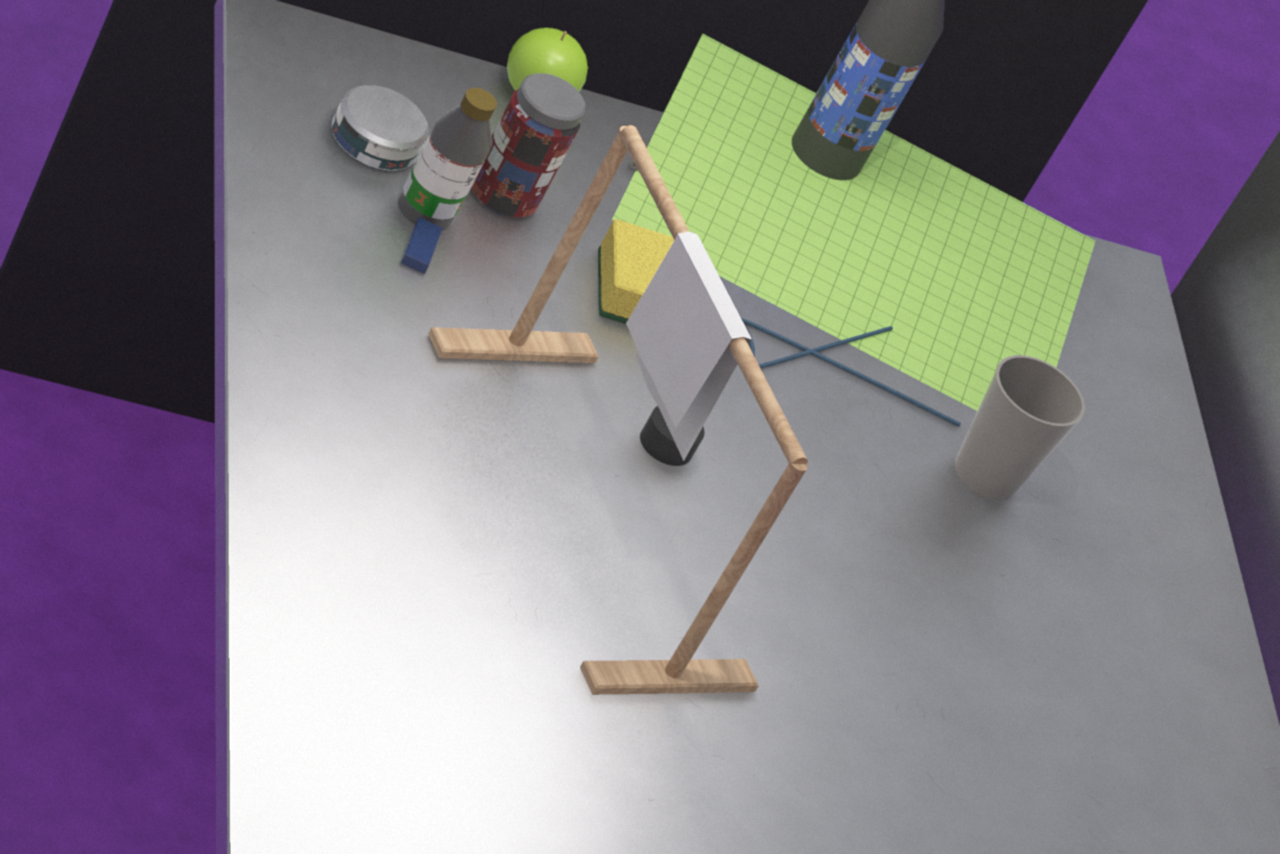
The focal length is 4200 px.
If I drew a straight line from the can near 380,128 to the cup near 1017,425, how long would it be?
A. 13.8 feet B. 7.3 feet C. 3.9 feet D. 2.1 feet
D
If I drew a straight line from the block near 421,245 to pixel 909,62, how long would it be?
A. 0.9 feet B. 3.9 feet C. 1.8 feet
C
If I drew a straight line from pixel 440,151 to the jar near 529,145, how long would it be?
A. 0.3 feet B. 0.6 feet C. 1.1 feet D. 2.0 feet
A
